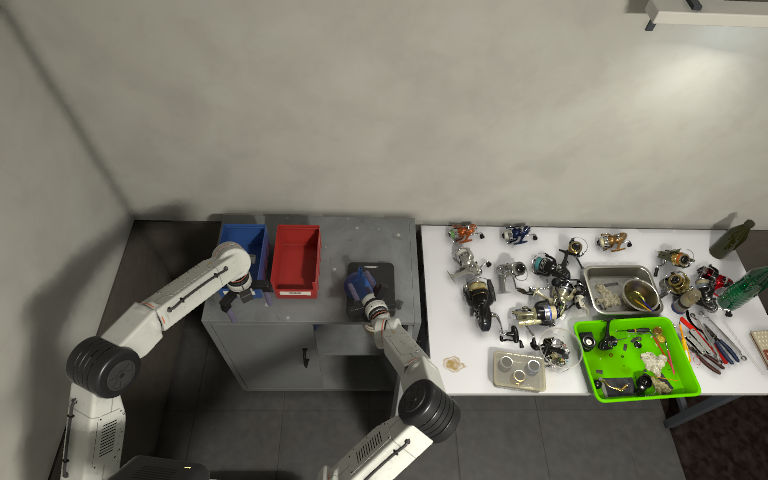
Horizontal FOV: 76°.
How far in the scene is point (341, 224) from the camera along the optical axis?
75.66 inches

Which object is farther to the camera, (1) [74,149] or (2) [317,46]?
(1) [74,149]

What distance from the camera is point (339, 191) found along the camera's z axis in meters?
1.835

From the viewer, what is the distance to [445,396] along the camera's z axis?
1.053 meters

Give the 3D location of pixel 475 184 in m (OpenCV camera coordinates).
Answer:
(0.336, -0.204, 1.813)

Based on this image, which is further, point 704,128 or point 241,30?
point 704,128

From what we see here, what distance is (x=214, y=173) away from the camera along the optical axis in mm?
1742

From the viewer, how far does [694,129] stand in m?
1.603

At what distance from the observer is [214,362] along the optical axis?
2405mm

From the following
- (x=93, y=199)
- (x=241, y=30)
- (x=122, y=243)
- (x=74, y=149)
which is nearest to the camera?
(x=241, y=30)

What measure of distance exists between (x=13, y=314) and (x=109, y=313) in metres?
0.483

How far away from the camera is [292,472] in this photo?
84.58 inches

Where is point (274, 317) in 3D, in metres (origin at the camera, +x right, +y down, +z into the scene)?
(-0.375, 0.265, 1.689)

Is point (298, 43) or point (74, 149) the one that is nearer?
point (298, 43)

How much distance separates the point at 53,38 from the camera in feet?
4.260

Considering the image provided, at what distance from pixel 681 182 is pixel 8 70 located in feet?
7.023

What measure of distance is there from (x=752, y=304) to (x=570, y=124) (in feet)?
3.437

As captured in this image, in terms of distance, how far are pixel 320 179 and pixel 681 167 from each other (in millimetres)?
1287

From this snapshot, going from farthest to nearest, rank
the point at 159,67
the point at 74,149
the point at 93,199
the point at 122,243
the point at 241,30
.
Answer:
the point at 122,243 > the point at 93,199 > the point at 74,149 > the point at 159,67 > the point at 241,30

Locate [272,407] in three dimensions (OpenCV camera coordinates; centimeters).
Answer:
(-52.0, 78.1, 229.9)

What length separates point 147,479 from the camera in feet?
2.652

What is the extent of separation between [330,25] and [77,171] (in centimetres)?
94.3

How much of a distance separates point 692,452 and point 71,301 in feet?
8.619
